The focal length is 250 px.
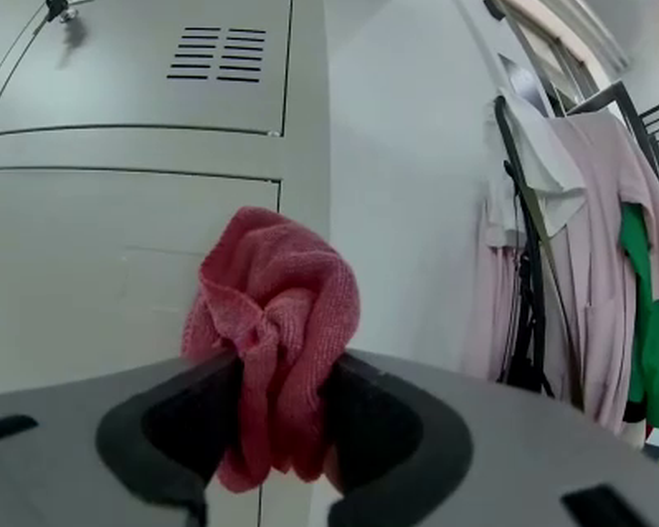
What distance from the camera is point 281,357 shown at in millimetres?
88

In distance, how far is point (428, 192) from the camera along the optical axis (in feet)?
2.29

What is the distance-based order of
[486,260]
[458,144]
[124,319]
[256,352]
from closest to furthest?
[256,352] < [124,319] < [486,260] < [458,144]

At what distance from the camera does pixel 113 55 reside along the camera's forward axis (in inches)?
4.04

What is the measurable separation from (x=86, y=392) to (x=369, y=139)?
0.75 m

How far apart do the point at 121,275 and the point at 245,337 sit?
0.268ft

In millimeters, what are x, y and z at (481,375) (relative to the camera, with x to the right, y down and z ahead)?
(426, 316, 646)

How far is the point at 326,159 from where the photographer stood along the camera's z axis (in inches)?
5.73

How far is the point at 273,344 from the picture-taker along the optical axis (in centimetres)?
8.7

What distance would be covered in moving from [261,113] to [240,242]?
88mm

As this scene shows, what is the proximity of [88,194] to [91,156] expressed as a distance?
26mm

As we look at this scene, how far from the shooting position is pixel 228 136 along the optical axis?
12.8 cm

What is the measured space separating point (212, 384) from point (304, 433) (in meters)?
0.04

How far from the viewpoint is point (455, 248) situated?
71.0 centimetres

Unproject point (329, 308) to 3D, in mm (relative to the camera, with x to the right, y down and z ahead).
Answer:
(0, 17, 96)

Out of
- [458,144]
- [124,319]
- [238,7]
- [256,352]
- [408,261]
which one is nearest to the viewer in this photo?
[256,352]

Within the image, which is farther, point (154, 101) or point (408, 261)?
point (408, 261)

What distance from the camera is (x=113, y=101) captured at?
105 millimetres

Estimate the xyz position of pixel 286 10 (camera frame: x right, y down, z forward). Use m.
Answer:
(-0.028, -0.215, 0.147)

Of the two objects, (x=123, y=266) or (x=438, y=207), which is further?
(x=438, y=207)

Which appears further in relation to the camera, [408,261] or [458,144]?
[458,144]

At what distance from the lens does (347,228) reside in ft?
2.02

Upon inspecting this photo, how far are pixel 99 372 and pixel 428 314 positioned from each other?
69.0 cm
